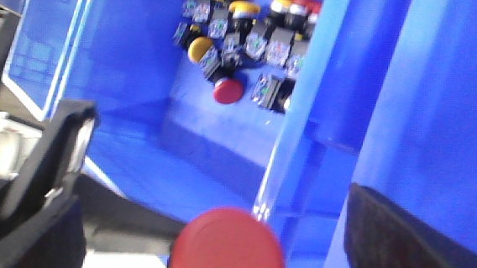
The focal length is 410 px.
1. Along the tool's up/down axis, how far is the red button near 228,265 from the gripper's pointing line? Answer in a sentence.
In the end effector frame, the vertical misalignment between the approach axis and the red button near 228,265 is 2.0cm down.
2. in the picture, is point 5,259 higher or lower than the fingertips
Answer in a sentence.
Point 5,259 is lower in the picture.
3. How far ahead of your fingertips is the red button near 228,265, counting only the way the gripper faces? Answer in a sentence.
Counting only the direction the gripper points, the red button near 228,265 is ahead of the jaw tips by 0.6cm.
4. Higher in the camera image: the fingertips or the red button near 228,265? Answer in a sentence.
The fingertips are higher in the camera image.
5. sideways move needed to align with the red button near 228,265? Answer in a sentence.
Centering the tool tip on the red button near 228,265 calls for a sideways translation of 0.5cm right.
